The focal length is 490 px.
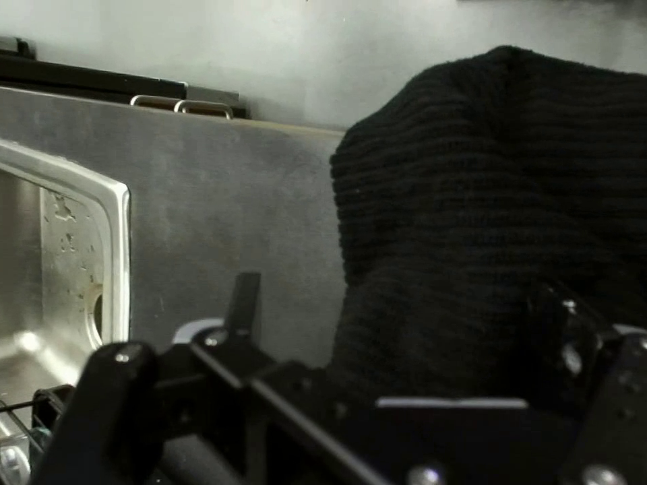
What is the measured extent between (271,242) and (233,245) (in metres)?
0.036

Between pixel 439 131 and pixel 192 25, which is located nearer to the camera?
pixel 439 131

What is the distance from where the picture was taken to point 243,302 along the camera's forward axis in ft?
0.439

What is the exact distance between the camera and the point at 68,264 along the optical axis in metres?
0.769

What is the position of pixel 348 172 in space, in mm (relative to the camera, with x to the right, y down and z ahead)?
(10, -30, 213)

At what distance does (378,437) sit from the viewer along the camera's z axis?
77mm

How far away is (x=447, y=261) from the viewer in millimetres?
176

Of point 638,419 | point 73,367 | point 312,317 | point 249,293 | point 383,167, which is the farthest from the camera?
point 73,367

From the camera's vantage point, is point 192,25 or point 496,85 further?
point 192,25

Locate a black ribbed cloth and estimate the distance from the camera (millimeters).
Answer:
(480,182), 166 millimeters

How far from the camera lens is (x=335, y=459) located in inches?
3.04

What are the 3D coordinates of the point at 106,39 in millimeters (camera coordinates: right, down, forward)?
(-781, -733, 1755)

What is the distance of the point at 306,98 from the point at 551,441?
1.276 metres

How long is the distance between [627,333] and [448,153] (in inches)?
3.09

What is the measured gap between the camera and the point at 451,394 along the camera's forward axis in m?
0.174

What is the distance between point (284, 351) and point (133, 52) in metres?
1.662

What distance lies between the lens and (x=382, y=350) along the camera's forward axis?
0.189 m

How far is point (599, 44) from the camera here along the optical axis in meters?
0.932
